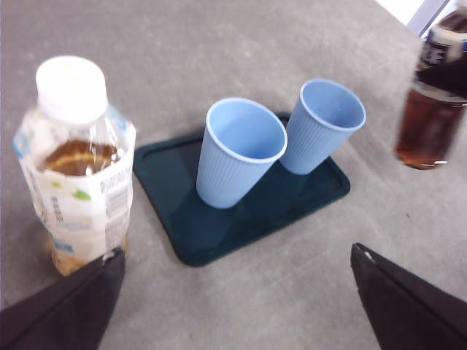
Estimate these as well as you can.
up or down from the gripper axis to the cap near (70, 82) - Up.
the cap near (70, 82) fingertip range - 11.5 centimeters.
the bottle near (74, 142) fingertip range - 11.1 centimeters.
